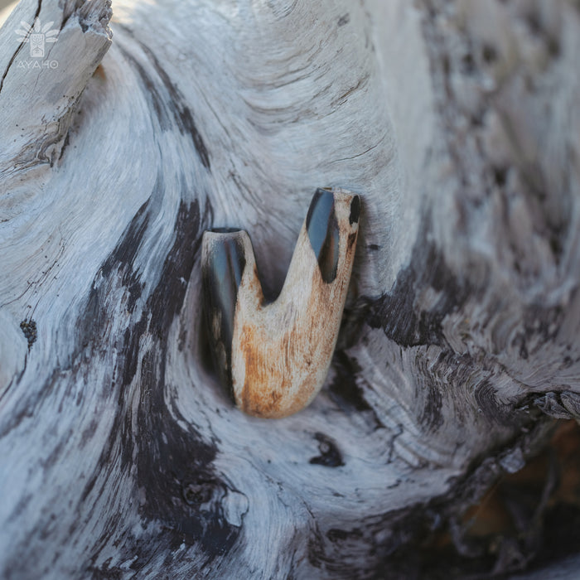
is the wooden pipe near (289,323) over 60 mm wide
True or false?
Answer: False
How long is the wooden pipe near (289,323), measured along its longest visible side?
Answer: 72 mm
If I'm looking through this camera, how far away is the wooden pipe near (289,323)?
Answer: 212 mm
